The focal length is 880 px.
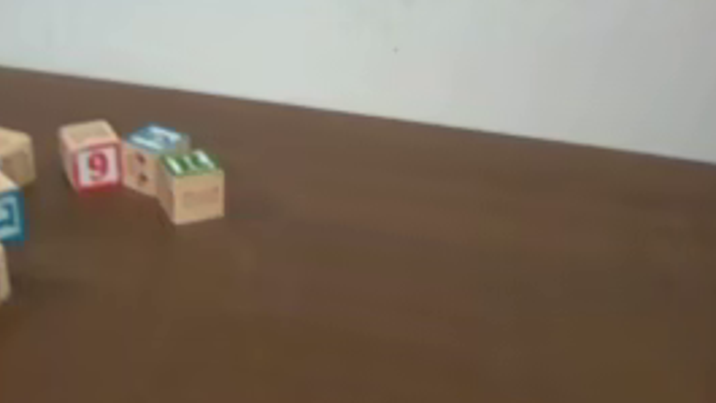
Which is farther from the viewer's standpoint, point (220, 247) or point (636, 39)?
point (636, 39)

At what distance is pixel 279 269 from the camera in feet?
1.524

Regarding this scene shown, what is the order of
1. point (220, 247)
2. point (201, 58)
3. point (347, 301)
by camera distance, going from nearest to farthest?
point (347, 301) < point (220, 247) < point (201, 58)

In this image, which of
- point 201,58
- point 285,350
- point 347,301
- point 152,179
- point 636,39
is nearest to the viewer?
point 285,350

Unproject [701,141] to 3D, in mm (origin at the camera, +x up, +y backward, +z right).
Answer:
(41, -616, 234)

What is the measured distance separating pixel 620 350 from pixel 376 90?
11.01 inches

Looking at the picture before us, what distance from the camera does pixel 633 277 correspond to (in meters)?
0.490

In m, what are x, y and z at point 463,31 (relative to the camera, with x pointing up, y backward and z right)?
(0.117, -0.606, 0.071)

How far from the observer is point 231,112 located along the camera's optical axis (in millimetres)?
633

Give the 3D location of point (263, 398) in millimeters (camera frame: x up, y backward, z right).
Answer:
(-85, -378, -41)

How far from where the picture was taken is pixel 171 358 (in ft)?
1.298

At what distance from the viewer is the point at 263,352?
405 millimetres

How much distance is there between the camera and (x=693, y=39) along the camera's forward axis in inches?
22.97

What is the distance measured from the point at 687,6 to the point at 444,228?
0.728 ft

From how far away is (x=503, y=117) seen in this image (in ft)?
2.070

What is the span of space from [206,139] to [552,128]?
0.797 ft

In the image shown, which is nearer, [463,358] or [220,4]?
[463,358]

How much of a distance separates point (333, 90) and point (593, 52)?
0.182 m

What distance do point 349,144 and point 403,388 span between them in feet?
0.805

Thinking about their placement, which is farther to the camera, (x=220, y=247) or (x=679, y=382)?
(x=220, y=247)

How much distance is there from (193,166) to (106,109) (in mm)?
164

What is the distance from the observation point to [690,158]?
0.623 m

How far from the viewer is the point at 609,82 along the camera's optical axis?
607mm
